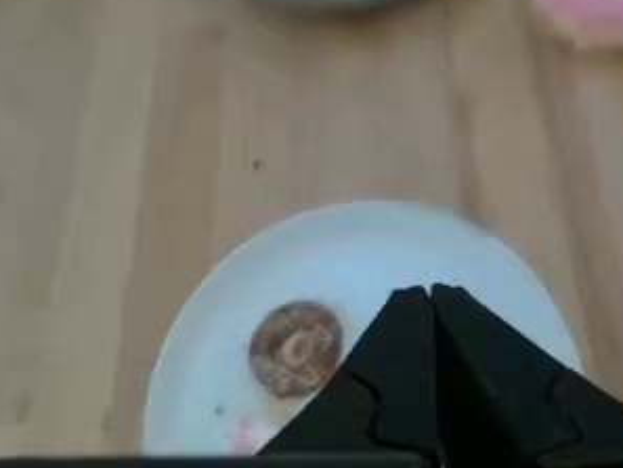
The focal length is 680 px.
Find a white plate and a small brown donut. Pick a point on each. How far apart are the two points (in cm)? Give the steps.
White plate: pixel (345, 252), depth ≈ 34.7 cm
Small brown donut: pixel (298, 334), depth ≈ 32.2 cm
Difference in the image plane ≈ 4.2 cm
Depth difference = 34.7 - 32.2 = 2.5 cm
Distance = sqrt(difference in the image plane^2 + depth difference^2) = sqrt(4.2^2 + 2.5^2) = 4.9 cm
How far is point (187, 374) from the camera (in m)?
0.333
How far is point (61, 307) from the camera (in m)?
0.378
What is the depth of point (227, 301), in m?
0.344
